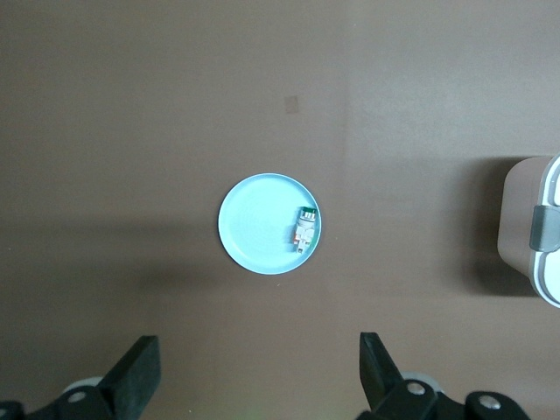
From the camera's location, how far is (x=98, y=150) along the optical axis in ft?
2.03

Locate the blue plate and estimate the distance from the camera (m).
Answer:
[255, 229], 0.627 m

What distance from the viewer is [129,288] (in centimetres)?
65.6

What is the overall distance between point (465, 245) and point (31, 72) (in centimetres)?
84.7

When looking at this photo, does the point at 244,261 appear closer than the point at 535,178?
No

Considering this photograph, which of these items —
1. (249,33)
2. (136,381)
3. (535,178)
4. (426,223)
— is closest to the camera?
(136,381)

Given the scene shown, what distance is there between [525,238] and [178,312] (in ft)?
2.00

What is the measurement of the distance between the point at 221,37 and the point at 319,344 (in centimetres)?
59.3

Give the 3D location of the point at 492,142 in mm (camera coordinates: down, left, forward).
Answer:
(-126, -369, 593)

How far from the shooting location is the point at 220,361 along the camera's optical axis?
2.209 feet

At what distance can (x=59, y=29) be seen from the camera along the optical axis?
0.59 meters

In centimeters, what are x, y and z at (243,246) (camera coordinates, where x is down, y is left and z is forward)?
(6.1, 7.3, 63.2)

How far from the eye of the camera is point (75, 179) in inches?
24.68

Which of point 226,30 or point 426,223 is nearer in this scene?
point 226,30

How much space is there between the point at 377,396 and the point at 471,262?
596 millimetres

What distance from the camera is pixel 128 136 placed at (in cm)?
61.2

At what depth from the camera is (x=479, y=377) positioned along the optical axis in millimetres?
659

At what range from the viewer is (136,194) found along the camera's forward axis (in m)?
0.63
